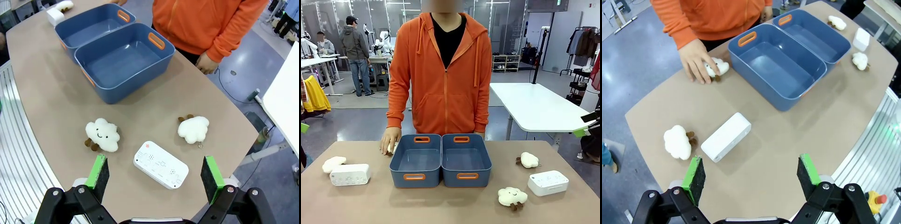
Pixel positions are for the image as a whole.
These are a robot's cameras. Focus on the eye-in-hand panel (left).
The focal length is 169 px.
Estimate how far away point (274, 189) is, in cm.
129.9
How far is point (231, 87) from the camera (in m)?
1.782
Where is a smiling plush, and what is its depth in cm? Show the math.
Pixel: (101, 135)
Endpoints: (101, 148), (103, 118)
Apparent size = sqrt((103 - 101)^2 + (148 - 118)^2) = 30 px
Physical size: about 8.1 cm
Depth = focal length * physical size / apparent size = 169 * 8.1 / 30 = 45.6 cm
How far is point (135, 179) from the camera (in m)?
0.422
